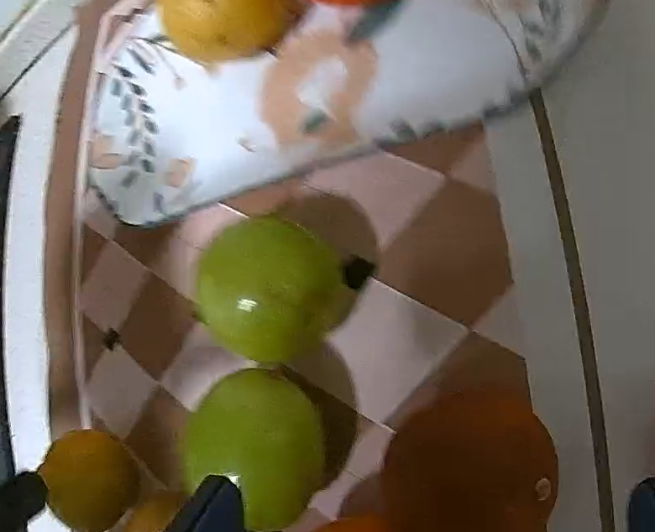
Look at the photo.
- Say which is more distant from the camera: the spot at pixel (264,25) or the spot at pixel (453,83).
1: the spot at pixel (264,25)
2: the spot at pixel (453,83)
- 1
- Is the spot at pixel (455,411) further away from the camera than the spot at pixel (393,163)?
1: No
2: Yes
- 1
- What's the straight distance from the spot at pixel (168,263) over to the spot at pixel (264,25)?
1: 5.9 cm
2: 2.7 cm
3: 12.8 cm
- 3
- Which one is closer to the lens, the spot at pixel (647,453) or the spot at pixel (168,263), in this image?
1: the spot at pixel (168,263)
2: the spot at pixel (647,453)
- 2
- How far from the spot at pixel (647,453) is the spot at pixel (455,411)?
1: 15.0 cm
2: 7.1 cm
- 2
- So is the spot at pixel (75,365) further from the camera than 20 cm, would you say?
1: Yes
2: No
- 1
